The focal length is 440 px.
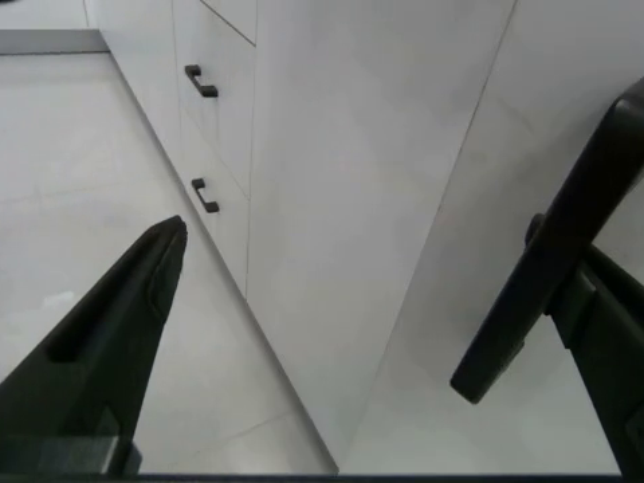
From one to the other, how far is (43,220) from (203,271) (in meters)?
0.393

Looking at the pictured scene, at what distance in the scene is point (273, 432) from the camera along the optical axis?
0.691 m

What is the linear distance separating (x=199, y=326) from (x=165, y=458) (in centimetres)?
24.4

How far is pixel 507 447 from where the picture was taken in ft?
0.961

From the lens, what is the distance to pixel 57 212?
1004mm

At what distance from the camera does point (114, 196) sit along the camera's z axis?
1033 millimetres

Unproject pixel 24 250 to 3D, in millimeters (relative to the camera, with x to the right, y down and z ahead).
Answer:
(-632, 19, 930)

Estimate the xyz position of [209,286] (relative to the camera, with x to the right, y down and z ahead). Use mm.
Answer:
(-234, 95, 913)

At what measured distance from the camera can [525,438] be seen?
0.900ft

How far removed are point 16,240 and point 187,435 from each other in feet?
1.986

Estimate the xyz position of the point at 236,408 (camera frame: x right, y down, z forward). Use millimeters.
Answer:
(-141, 276, 720)

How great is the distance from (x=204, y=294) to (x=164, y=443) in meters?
0.303

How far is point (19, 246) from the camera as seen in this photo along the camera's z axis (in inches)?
36.84

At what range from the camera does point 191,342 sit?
0.809 meters

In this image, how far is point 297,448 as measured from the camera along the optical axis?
2.215 feet

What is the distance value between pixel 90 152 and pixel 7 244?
0.344 metres

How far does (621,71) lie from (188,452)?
70.3cm

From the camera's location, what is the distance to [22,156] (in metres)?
1.177
